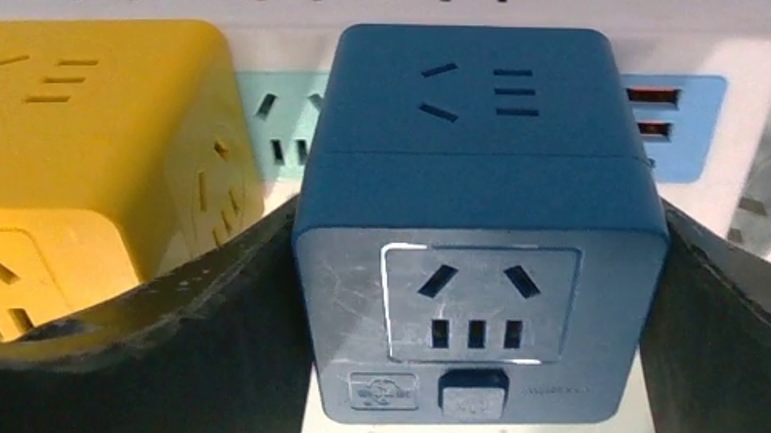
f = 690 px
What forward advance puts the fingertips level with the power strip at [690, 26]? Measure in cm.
3.4 centimetres
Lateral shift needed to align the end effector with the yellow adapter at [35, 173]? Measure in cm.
Left 6.8 centimetres
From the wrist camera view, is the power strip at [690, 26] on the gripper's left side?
No
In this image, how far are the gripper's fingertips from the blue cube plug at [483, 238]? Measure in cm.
4.7 centimetres
